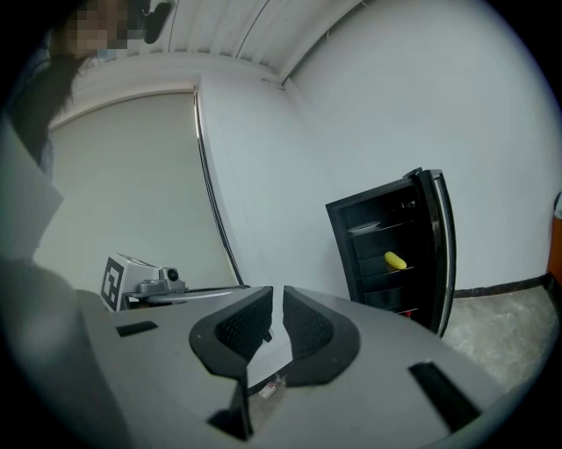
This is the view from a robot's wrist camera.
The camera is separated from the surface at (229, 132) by 0.799 m.
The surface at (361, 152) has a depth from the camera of 0.969 m.
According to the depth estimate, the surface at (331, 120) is 1.066 m from the camera.
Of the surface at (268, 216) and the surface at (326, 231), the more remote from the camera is the surface at (326, 231).
